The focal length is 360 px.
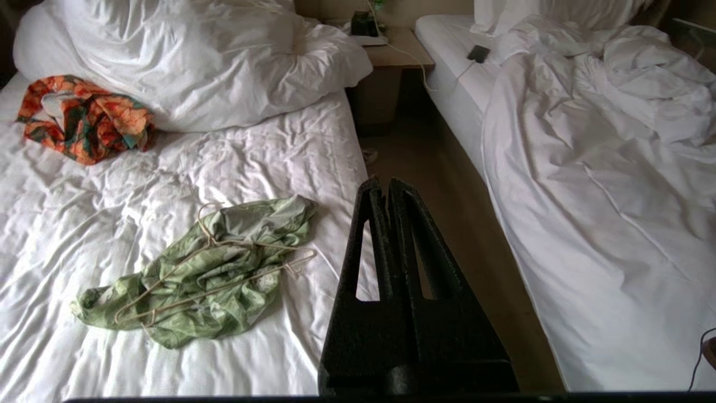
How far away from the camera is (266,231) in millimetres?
832

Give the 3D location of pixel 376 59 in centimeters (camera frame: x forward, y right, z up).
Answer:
(175.3, 8.5, 70.5)

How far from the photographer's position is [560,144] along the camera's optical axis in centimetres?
112.6

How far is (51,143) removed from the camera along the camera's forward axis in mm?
1027

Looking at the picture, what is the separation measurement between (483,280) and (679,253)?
0.77 meters

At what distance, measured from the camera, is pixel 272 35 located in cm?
118.1

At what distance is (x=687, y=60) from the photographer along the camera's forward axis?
1167 millimetres

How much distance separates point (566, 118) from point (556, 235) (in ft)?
1.47

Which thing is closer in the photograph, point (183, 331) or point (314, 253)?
point (183, 331)

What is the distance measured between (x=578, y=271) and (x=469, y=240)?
2.559 feet

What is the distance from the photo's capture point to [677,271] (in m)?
0.82

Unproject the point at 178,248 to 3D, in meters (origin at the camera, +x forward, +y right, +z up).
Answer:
(0.790, -0.399, -0.100)

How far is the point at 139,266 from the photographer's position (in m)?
0.80

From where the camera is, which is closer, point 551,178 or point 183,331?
point 183,331

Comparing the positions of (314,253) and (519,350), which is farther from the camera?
(519,350)

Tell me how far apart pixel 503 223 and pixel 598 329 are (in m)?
0.42

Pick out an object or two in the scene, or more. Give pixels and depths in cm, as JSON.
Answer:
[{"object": "floor strip", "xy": [464, 224], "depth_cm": 178.2}, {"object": "nightstand", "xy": [397, 56], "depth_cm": 178.5}, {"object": "bed", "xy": [313, 151], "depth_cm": 109.9}, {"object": "green shirt", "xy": [224, 291], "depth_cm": 73.9}, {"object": "orange patterned garment", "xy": [84, 118], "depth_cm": 98.5}, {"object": "white duvet", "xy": [196, 56], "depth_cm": 103.7}]

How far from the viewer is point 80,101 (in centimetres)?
100.2
